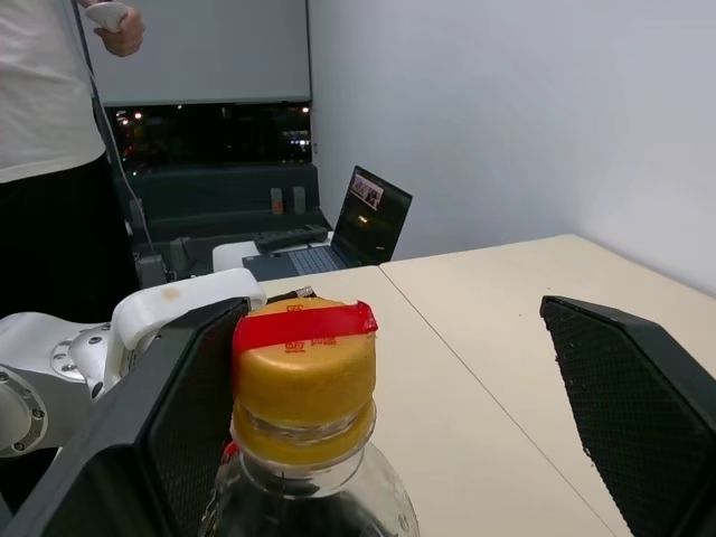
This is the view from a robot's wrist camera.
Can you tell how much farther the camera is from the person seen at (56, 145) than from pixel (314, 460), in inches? 26.8
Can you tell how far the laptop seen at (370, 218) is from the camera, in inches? 39.9
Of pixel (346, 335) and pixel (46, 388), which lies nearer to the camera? pixel (346, 335)
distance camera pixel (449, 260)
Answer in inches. 29.0
